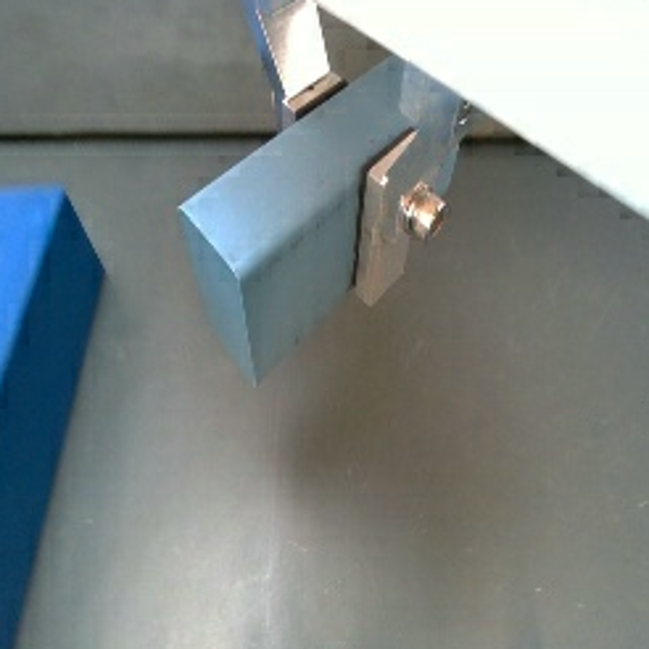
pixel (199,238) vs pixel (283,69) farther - Pixel (283,69).
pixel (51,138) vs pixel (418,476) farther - Pixel (51,138).
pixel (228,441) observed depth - 8 in.
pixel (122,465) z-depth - 8 in.
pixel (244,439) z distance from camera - 8 in.
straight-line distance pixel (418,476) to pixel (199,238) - 5 in.
